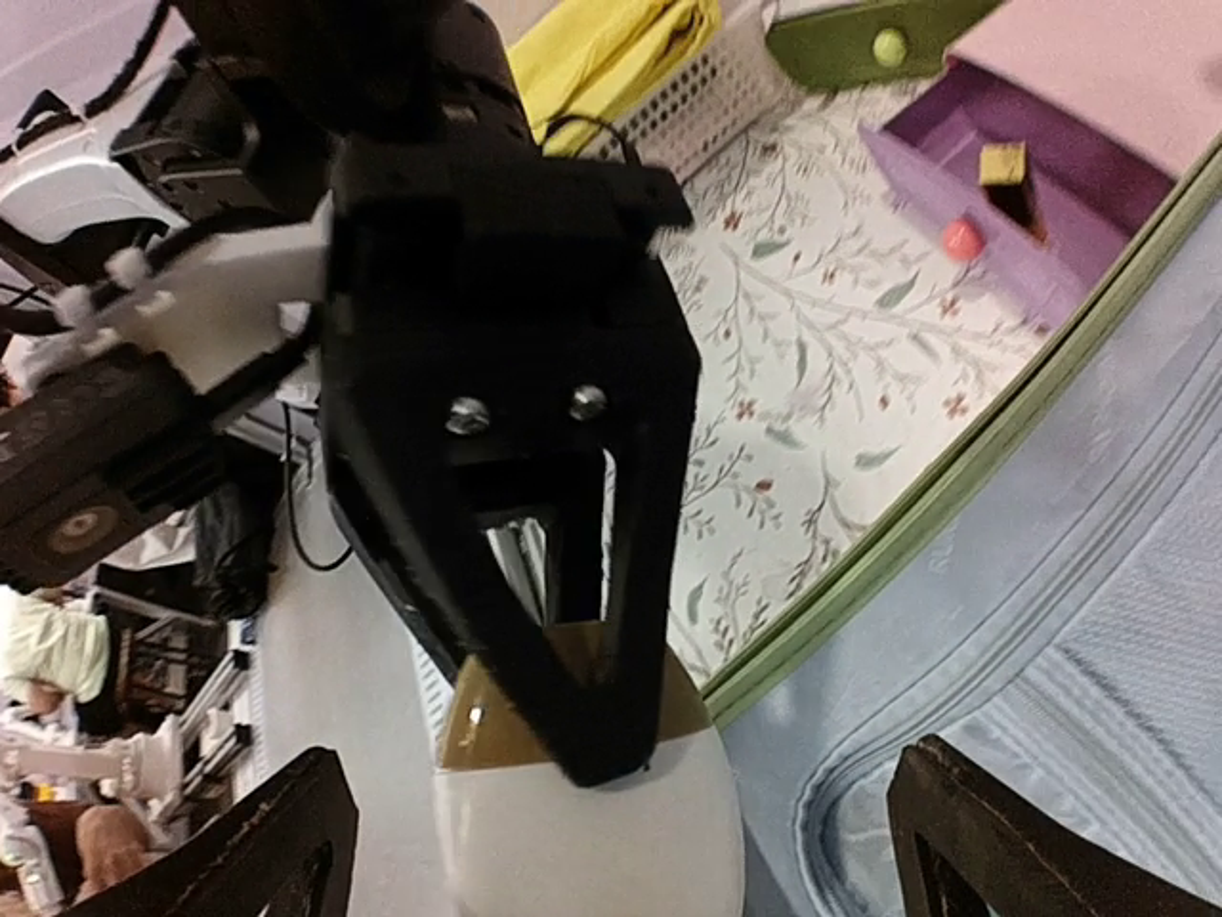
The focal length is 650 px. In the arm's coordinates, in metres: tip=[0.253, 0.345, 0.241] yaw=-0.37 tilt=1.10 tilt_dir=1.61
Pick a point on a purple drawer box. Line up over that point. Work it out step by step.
Purple drawer box: pixel (1096, 191)
Spot straight below the gripper: (657, 787)
Offset right in the image: about 0.174 m
Offset up in the image: about 0.254 m
Image right, in the arm's axes = (cos(yaw), sin(yaw)) = (cos(-0.37), sin(-0.37)) = (0.932, -0.362)
Image up, in the arm's axes = (-sin(yaw), cos(yaw)) = (0.362, 0.932)
Move = offset right * image right + offset up * image up = 0.174 * (0.932, -0.362) + 0.254 * (0.362, 0.932) = (0.254, 0.174) m
New position = tip + move = (0.253, 0.345) + (0.254, 0.174) = (0.507, 0.519) m
Length of the move = sqrt(0.254^2 + 0.174^2) = 0.308 m
Lined up to begin with (within 0.02 m)? 0.308 >= 0.02, so no
